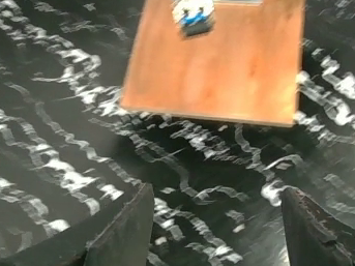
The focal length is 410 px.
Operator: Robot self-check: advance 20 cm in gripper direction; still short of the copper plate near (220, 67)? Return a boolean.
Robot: True
